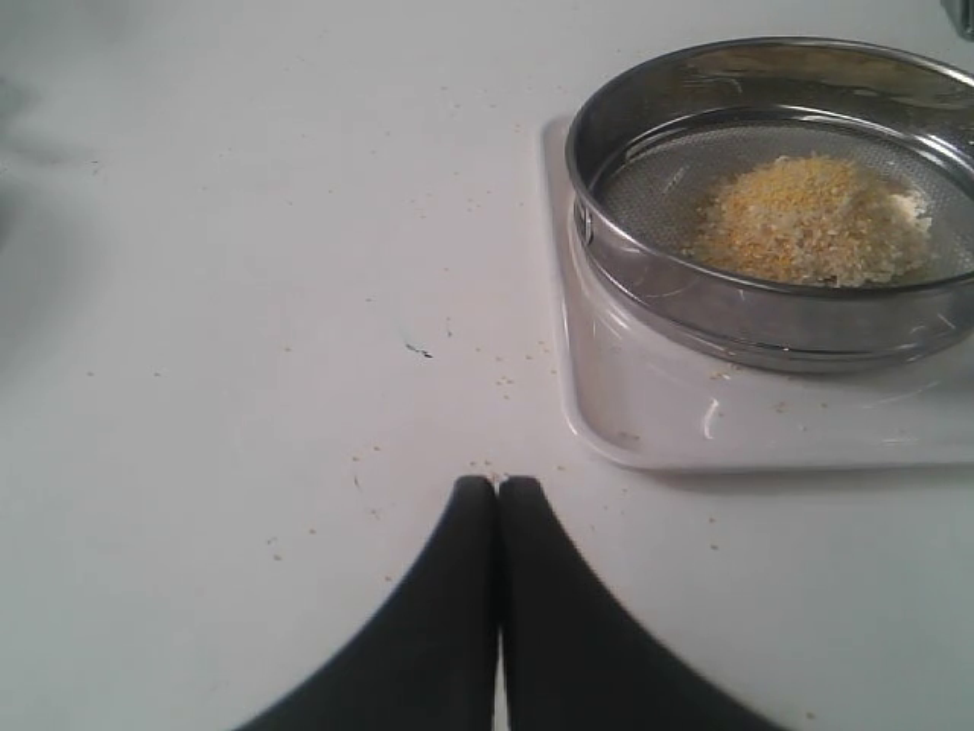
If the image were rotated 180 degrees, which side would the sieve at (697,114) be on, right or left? left
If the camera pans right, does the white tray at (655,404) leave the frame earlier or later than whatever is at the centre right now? later
